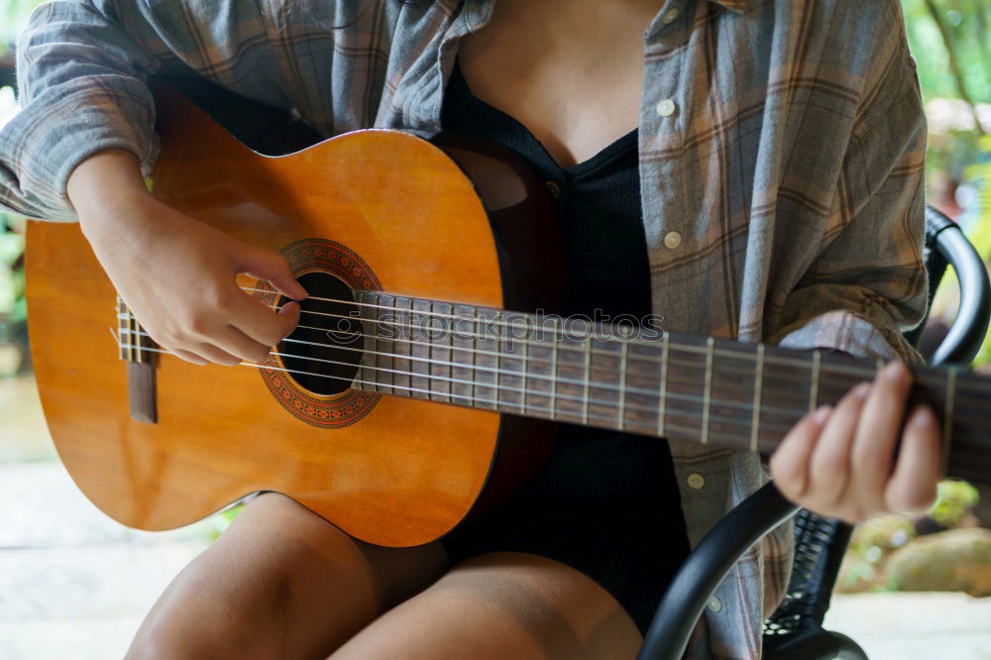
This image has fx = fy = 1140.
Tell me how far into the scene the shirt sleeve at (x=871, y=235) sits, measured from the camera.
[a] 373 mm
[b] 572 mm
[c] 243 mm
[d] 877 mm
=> [d] 877 mm
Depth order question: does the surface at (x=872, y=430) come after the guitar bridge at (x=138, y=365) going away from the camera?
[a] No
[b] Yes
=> [a] No
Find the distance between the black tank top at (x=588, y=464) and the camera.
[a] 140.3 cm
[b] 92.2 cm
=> [b] 92.2 cm
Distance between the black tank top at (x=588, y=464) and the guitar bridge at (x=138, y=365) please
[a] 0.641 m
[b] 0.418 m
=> [b] 0.418 m
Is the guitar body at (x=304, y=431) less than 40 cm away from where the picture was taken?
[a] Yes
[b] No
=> [b] No
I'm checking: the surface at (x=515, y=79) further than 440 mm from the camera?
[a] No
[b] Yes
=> [b] Yes
